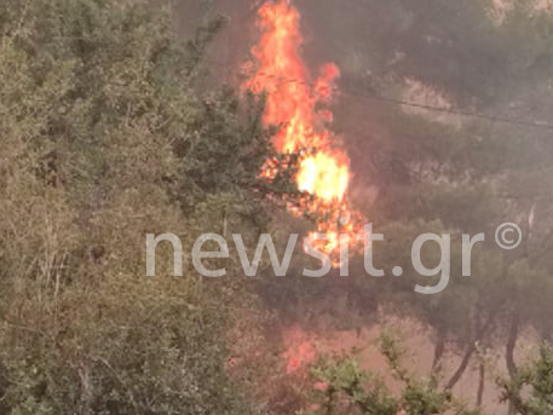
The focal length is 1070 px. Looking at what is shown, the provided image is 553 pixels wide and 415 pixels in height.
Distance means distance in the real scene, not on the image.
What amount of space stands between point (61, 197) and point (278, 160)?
552 cm

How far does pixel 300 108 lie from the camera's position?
102 feet

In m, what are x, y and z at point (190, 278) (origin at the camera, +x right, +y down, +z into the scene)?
(-0.89, 0.74, 11.15)

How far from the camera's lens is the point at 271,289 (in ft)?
90.4

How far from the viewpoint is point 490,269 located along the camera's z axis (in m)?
33.8

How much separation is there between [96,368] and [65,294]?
2.56ft

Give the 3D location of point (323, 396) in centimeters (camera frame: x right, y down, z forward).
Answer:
(42, 168, 948)

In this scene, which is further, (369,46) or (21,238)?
(369,46)

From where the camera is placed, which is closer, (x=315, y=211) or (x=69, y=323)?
(x=69, y=323)

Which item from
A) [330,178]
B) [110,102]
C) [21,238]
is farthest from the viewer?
[330,178]

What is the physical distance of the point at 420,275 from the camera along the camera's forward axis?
99.7 feet

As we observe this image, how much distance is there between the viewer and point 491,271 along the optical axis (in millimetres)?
33851

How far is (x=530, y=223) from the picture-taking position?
40075mm

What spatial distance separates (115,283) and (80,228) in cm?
170

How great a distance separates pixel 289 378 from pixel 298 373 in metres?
0.76

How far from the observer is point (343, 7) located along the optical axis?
33.3m

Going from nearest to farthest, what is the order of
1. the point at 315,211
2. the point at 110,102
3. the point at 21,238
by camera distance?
1. the point at 21,238
2. the point at 110,102
3. the point at 315,211

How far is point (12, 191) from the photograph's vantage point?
10.8 meters

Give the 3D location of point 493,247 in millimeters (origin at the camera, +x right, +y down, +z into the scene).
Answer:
(7387, 1359, 36224)

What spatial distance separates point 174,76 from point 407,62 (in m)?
19.5

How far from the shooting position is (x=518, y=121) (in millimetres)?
36872

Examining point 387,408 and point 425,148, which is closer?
point 387,408

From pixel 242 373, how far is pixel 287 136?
726 inches
